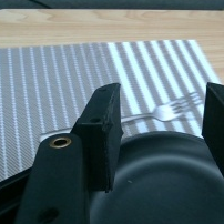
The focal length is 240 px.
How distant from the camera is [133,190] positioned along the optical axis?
0.238 meters

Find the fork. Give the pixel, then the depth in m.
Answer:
[168,111], 0.300 m

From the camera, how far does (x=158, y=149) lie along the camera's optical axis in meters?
0.254

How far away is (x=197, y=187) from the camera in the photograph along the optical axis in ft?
0.805

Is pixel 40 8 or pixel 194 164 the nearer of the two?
pixel 194 164

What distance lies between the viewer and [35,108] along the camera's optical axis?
0.282 metres

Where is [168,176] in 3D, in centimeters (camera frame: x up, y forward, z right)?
(-6.9, 24.8, 6.0)

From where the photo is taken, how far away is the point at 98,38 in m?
0.356

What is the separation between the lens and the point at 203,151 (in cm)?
25.4

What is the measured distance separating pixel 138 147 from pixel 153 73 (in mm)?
127

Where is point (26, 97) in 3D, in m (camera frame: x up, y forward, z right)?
(0.017, 0.289, -0.095)

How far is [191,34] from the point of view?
39.1 cm

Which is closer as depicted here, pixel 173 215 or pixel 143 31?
pixel 173 215

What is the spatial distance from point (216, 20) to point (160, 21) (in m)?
0.121

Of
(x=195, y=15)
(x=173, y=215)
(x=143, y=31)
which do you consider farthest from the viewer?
(x=195, y=15)

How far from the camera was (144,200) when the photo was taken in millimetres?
234

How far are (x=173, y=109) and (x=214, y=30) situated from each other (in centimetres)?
20.7

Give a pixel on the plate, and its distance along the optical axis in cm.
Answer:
[163, 195], 23.8 cm

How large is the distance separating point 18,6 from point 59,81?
1250 millimetres
